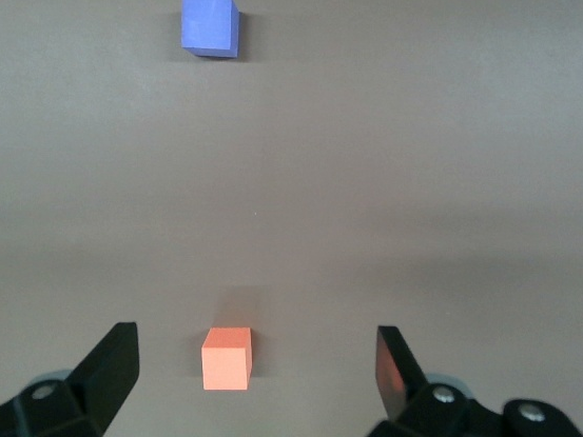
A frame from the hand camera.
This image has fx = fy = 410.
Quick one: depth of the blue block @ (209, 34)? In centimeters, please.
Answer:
48.7
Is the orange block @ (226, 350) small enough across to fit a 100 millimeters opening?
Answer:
Yes.
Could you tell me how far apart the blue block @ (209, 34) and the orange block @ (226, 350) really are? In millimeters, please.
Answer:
413
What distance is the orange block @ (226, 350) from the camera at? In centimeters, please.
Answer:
55.7
